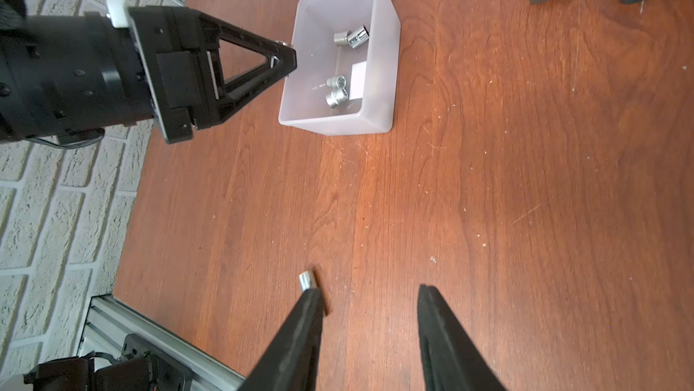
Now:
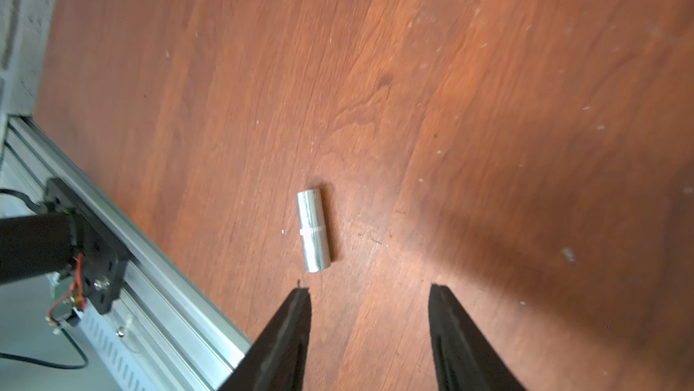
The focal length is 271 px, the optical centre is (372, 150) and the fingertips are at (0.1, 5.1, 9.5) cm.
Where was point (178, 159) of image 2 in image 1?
[225, 283]
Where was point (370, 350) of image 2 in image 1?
[358, 368]
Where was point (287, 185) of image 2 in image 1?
[294, 275]
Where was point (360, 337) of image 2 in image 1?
[351, 361]
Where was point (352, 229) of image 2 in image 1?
[334, 288]
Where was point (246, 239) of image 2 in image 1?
[274, 324]
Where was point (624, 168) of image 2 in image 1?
[440, 207]
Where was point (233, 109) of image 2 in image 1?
[258, 238]
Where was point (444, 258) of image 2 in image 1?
[383, 286]
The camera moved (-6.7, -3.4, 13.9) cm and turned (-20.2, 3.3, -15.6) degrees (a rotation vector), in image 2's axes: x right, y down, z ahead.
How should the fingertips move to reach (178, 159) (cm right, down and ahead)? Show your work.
Same point in image 1: (225, 283)
Lens distortion: small
With the camera's turn undone = (225, 283) rotated by (20.2, -3.3, 15.6) degrees = (200, 139)
Parallax in x = 200 − 178 = 22 px
Pixels from centre = 200 − 372 = -172 px
Depth = (focal length × move right − pixels from centre × move ahead) ÷ parallax = (271 × (-6.7) − (-172) × 13.9) ÷ 22 = (-1815.7 − (-2390.8)) ÷ 22 = 575.1 ÷ 22 = 26.1 cm
Right of the camera = (x − centre x) × depth ÷ focal length = (178 − 372) × 26.1 ÷ 271 = -18.7 cm
Down from the camera = (y − centre y) × depth ÷ focal length = (159 − 150) × 26.1 ÷ 271 = 0.9 cm
Offset = (right, down, depth) − fingertips = (-18.7, 0.9, 26.1) − (0.1, 5.1, 9.5) = (-18.8, -4.2, 16.6) cm
Would closing now pinch that exact spot? no
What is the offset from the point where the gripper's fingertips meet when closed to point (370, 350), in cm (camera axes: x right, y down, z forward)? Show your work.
Same point in image 1: (358, 368)
Lens distortion: small
With the camera's turn undone = (358, 368) rotated by (20.2, -3.3, 15.6) degrees = (309, 232)
Parallax in y = 232 − 350 = -118 px
Pixels from centre = 232 − 150 = 82 px
Depth = (focal length × move down − pixels from centre × move ahead) ÷ parallax = (271 × (-3.4) − 82 × 13.9) ÷ (-118) = (-921.4 − 1139.8) ÷ (-118) = -2061.2 ÷ (-118) = 17.5 cm
Right of the camera ≈ -0.1 cm
Down from the camera ≈ 12.1 cm
Offset = (right, down, depth) − fingertips = (-0.1, 12.1, 17.5) − (0.1, 5.1, 9.5) = (-0.2, 7.0, 8.0) cm
Would closing now pinch that exact spot? no
